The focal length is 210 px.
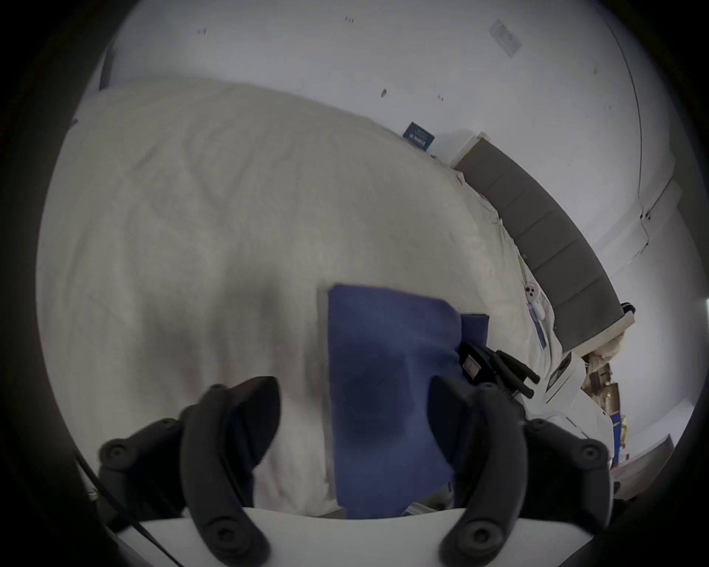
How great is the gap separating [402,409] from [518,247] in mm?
840

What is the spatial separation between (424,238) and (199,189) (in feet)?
1.108

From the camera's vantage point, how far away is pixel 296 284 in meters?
0.181

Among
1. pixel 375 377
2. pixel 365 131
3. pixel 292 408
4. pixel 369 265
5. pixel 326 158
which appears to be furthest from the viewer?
pixel 365 131

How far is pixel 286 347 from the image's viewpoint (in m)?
0.150

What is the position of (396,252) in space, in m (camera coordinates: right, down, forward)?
(0.056, -0.044, 0.281)

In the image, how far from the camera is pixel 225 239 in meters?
0.163

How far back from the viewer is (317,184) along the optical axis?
0.272 metres

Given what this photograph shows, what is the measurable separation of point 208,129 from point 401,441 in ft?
1.613

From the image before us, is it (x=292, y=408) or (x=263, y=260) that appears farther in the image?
(x=263, y=260)

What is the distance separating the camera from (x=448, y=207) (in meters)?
0.506

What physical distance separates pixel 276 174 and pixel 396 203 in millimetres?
216

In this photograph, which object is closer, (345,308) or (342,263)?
(345,308)

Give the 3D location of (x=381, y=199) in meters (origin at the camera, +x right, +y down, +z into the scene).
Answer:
(0.045, -0.146, 0.340)

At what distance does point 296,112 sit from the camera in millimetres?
434

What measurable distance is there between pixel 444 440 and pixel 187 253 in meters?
0.218

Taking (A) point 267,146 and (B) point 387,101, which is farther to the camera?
(B) point 387,101

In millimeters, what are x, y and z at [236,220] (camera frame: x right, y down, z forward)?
(-116, -62, 178)

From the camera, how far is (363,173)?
0.362 metres

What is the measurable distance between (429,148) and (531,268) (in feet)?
2.923

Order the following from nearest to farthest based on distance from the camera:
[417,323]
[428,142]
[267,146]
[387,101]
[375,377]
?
1. [375,377]
2. [417,323]
3. [267,146]
4. [387,101]
5. [428,142]

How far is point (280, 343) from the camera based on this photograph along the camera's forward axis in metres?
0.149

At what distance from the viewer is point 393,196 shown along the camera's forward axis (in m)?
0.368
